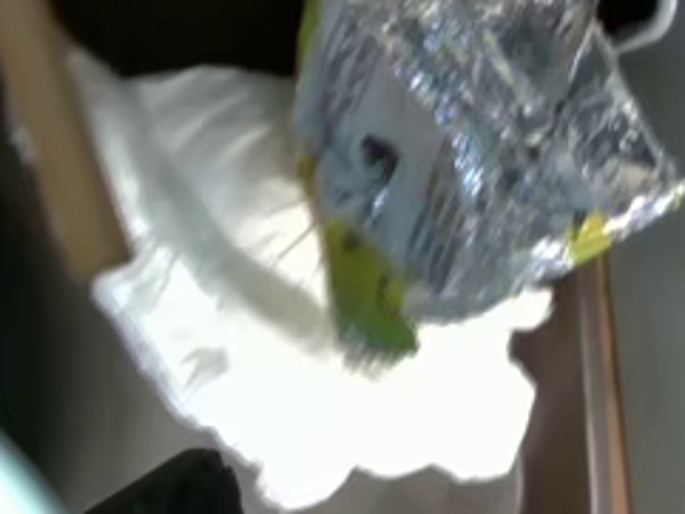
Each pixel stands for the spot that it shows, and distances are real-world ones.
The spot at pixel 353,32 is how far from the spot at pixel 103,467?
9.5 cm.
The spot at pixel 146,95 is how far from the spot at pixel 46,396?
5.8 cm.
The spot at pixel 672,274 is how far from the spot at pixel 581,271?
2.0 cm.
